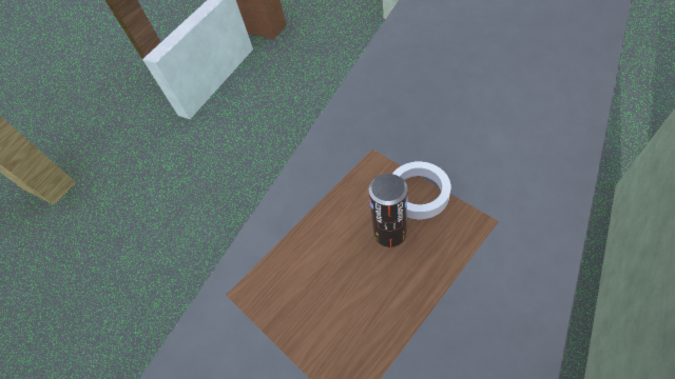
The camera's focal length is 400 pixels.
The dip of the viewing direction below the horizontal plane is 54°.
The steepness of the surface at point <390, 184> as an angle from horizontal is 0°.
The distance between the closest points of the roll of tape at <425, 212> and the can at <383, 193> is 0.6 inches.
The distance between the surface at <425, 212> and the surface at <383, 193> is 5.3 inches.
